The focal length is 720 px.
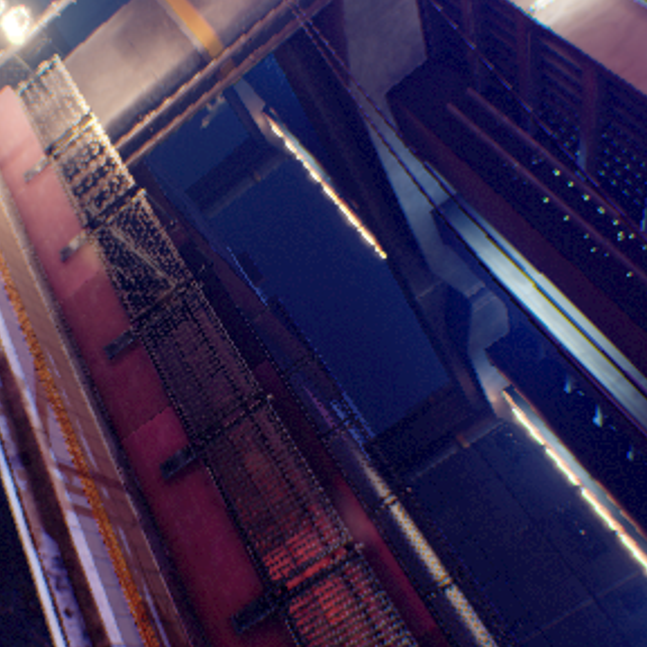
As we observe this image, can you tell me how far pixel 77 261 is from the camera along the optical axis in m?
11.9

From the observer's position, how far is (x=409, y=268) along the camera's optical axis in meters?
27.8

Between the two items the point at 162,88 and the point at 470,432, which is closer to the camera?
the point at 162,88

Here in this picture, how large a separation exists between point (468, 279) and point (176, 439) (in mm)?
19392

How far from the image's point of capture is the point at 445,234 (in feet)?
78.6

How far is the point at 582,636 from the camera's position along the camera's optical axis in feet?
155

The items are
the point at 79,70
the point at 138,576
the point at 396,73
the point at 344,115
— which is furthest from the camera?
the point at 344,115

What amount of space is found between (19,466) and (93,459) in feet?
4.82

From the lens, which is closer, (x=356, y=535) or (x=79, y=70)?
(x=79, y=70)

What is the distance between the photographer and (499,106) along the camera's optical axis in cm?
1734

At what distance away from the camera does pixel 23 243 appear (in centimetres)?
1215

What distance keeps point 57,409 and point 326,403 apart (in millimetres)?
32923

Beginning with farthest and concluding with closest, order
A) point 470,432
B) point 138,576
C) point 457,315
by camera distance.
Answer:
point 470,432 > point 457,315 > point 138,576

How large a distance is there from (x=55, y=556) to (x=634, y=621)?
4833cm

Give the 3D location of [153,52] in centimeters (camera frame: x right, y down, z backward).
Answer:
(-384, -594, -1589)

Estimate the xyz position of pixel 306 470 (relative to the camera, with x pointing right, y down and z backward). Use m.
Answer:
(-0.26, 1.84, -8.85)

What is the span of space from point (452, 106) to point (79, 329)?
10.3 meters

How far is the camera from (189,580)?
8910 millimetres

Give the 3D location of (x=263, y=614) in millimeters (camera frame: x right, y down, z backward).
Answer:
(-742, 3483, -8359)

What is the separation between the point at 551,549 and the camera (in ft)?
158

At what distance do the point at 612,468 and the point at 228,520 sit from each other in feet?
77.3

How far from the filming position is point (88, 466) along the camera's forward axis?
8.75 m

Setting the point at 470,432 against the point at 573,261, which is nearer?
the point at 573,261
